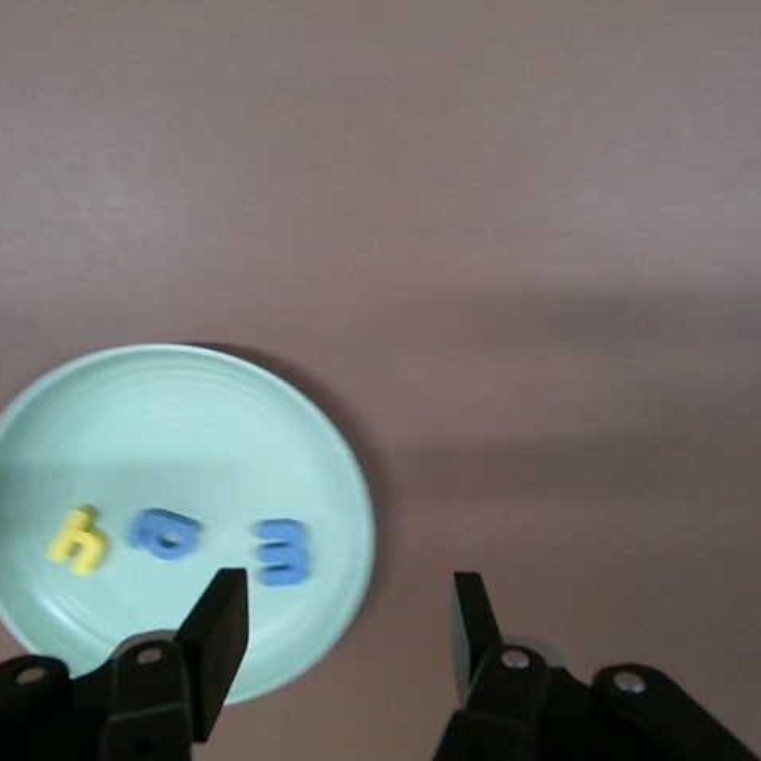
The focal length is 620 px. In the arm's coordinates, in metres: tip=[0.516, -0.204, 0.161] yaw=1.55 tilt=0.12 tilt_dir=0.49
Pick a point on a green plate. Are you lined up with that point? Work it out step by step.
Green plate: pixel (203, 466)
Going straight down, the gripper lands at: (349, 460)
Gap right in the picture: about -0.078 m
Gap up in the picture: about -0.009 m
Picture right, in the arm's axes = (cos(yaw), sin(yaw)) = (cos(1.55), sin(1.55)) = (0.021, 1.000)
Picture up, in the arm's axes = (-sin(yaw), cos(yaw)) = (-1.000, 0.021)
Move = gap right * picture right + gap up * picture up = -0.078 * (0.021, 1.000) + (-0.009) * (-1.000, 0.021) = (0.007, -0.078) m
Goal = tip + move = (0.516, -0.204) + (0.007, -0.078) = (0.523, -0.282) m
Distance to move = sqrt(0.007^2 + (-0.078)^2) = 0.078 m
Lined up (within 0.02 m)? 0.078 >= 0.02, so no
